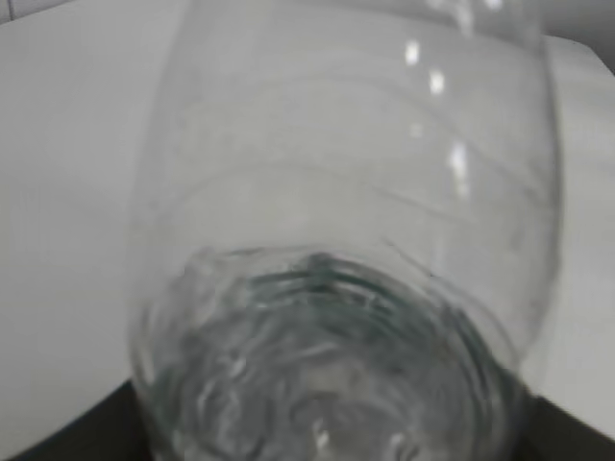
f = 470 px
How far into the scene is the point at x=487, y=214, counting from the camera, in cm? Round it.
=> 29
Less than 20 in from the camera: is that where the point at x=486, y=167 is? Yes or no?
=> Yes.
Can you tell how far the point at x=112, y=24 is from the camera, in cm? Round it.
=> 44
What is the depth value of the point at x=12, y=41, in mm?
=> 376
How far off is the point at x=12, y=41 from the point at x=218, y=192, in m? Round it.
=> 0.24
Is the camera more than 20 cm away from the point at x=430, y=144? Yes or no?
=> Yes.
